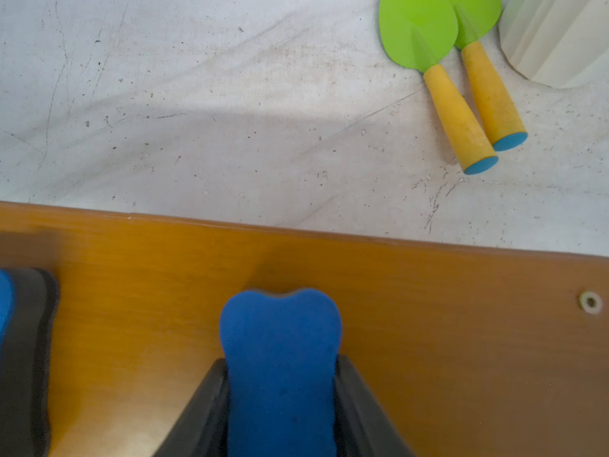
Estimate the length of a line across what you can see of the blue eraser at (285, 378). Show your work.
True size ≈ 3.1 cm
Opposite edges: (228, 378), (333, 378)
Apparent size = 333 - 228 = 105 px
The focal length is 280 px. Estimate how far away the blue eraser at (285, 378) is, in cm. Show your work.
Distance = focal length * true size / apparent size = 280 * 3.1 / 105 = 8.3 cm
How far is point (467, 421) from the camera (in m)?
0.097
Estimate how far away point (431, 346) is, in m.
0.101
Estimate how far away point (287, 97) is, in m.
0.276
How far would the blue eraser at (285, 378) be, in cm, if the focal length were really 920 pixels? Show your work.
Distance = focal length * true size / apparent size = 920 * 3.1 / 105 = 27.2 cm
